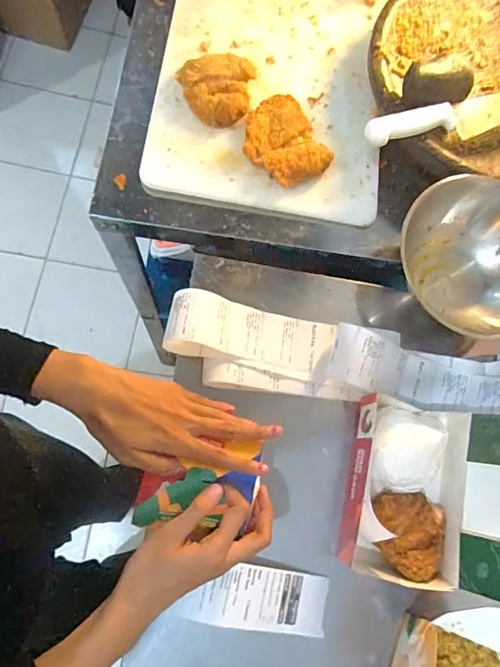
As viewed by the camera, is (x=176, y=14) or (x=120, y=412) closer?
(x=120, y=412)

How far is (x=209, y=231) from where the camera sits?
21.81 inches

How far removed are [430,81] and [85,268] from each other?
3.756 feet

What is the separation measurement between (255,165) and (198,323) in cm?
22.3

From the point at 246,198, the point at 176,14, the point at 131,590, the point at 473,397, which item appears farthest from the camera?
the point at 176,14

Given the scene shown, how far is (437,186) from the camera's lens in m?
0.50

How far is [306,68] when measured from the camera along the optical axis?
62.4cm

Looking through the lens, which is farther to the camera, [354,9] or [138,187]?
[354,9]

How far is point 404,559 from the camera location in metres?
0.43

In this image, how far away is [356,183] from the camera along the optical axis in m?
0.58

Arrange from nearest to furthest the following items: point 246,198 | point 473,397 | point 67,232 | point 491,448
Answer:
point 491,448 → point 473,397 → point 246,198 → point 67,232

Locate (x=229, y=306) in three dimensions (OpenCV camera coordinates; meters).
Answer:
(-0.022, -0.030, 0.501)

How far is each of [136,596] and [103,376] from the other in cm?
17.4

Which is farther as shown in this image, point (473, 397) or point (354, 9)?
point (354, 9)

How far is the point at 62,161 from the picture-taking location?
149.8 centimetres

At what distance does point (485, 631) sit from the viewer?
0.38m

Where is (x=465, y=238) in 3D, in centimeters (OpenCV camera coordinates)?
(28.0, -12.3, 55.8)

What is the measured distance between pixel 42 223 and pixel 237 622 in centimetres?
136.3

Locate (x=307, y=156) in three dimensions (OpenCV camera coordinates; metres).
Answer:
(0.072, -0.217, 0.545)

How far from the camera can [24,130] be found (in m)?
1.50

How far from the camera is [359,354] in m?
0.48

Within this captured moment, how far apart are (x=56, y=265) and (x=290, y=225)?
1.06 metres

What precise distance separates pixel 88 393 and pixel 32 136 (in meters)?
1.44
